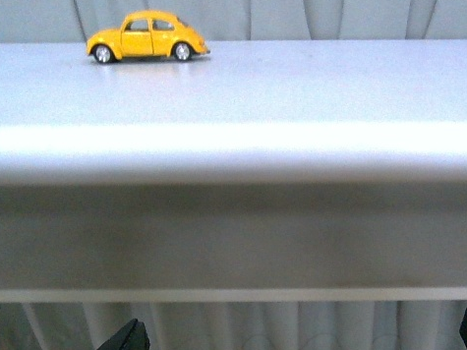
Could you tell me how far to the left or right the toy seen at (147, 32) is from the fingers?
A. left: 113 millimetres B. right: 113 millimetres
A
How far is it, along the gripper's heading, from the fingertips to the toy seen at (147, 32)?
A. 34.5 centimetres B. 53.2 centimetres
A
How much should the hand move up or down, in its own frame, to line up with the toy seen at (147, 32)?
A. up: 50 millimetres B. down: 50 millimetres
A
